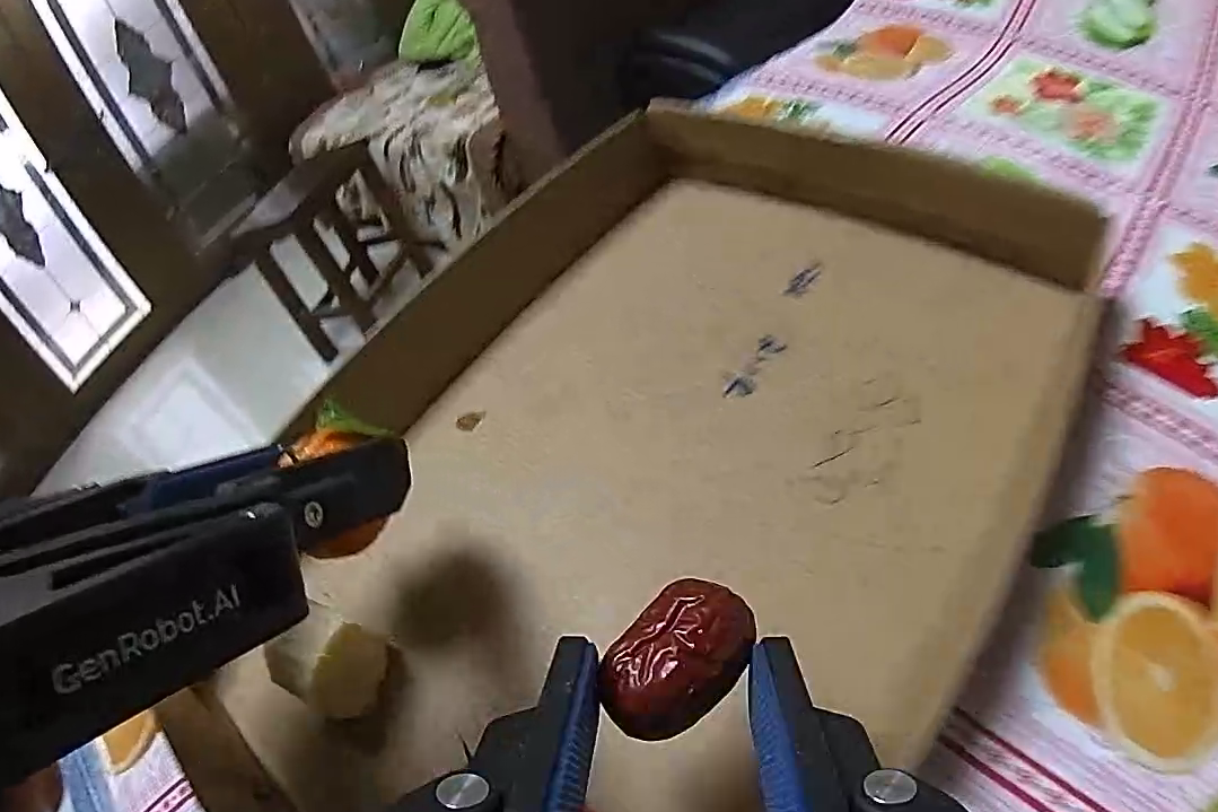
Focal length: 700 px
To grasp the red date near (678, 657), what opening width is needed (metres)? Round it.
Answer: It measures about 0.02 m.
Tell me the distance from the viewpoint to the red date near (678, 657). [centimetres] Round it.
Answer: About 11 cm from the camera.
